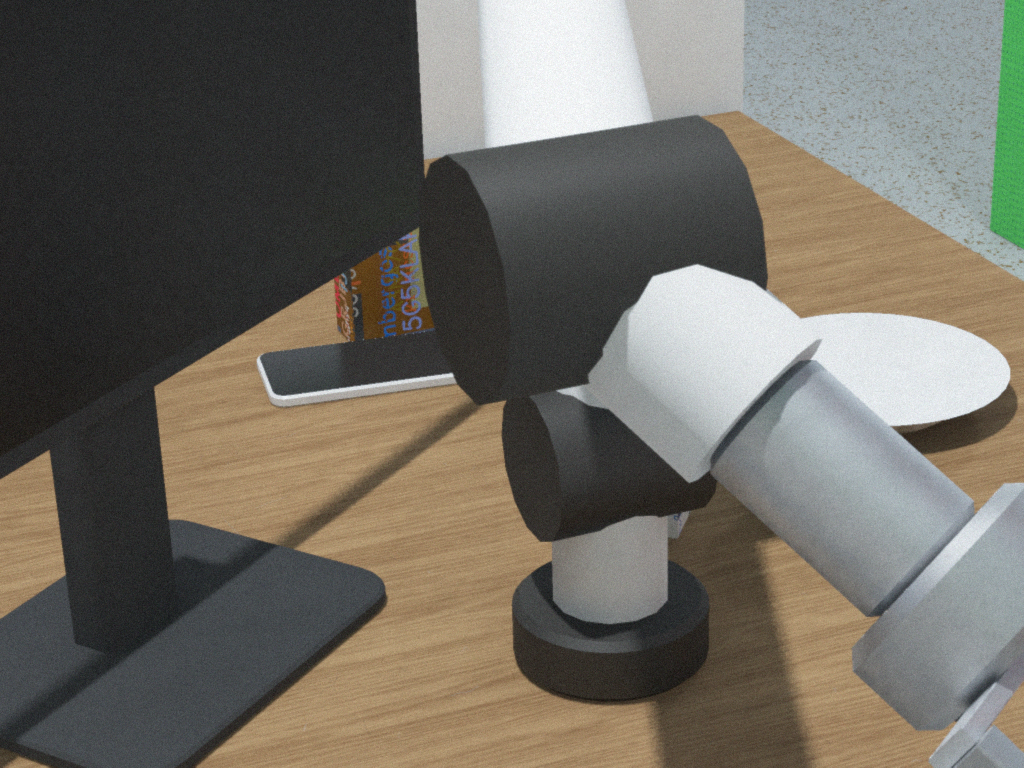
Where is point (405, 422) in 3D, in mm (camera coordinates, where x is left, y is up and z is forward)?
(68, -25, 1397)

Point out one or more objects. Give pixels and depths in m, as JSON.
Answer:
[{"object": "phone", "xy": [354, 369], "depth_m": 1.454}]

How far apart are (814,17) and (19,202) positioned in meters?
3.81

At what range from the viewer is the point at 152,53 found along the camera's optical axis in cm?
105.4

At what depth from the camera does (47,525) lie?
128.5 cm

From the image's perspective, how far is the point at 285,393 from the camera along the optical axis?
1423mm

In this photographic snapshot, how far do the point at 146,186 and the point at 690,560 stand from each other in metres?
0.37

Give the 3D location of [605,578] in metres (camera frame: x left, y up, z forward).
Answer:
(-0.046, -0.097, 1.088)

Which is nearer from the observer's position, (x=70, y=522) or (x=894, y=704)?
(x=894, y=704)

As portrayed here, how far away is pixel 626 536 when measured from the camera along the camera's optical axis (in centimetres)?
107.9

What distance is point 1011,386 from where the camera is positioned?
1.42m

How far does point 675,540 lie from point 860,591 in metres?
0.61

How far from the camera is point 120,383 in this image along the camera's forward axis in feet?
3.54

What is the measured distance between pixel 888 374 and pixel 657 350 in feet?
2.67

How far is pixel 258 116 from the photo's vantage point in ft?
3.74

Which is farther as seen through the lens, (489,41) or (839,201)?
(839,201)

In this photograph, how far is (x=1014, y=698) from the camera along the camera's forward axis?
3.574ft

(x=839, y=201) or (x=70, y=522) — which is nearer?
(x=70, y=522)
